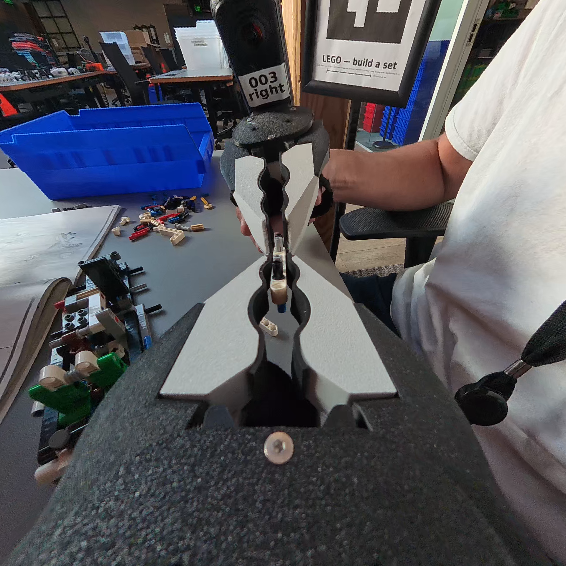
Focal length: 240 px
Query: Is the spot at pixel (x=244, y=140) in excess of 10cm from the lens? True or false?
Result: true
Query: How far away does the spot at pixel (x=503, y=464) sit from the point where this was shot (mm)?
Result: 221mm
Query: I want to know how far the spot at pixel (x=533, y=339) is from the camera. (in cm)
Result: 17.2cm
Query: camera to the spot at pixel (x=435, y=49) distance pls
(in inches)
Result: 68.4in
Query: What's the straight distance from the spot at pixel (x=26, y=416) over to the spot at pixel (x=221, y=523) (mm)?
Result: 221mm
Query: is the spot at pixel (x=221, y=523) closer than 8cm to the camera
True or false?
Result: true
